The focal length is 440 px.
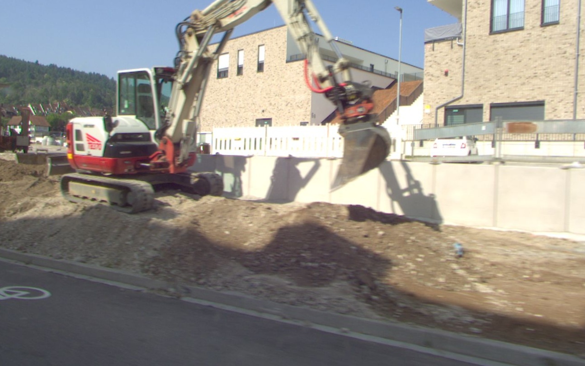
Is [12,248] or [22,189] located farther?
[22,189]

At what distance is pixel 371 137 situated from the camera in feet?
19.9

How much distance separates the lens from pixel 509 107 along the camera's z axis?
85.2 ft

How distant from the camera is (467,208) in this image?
762cm

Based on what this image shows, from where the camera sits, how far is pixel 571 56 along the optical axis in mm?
23590

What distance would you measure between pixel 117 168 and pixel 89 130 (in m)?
1.00

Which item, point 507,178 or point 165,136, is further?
point 165,136

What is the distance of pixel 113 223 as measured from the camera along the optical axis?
23.7ft

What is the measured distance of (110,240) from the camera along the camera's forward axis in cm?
688

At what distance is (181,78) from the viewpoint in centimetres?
771

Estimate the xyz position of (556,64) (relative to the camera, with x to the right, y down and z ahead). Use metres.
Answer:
(14.29, -6.17, 24.09)

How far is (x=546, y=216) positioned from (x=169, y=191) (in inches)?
261

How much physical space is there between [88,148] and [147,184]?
1.51 metres

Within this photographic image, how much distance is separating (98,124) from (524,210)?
7419mm

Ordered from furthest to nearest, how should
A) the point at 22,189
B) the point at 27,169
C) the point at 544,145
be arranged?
1. the point at 544,145
2. the point at 27,169
3. the point at 22,189

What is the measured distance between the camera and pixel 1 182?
36.7ft

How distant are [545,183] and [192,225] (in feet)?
18.0

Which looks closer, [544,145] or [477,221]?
[477,221]

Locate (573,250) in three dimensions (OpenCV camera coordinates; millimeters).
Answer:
(4072, 934, 6608)

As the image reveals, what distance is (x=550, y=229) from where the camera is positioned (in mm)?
7034

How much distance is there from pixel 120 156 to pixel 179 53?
2.04 m

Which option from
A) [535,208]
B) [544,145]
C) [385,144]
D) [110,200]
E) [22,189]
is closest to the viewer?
[385,144]

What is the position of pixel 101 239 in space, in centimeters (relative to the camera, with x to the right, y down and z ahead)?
(-301, 84, 696)
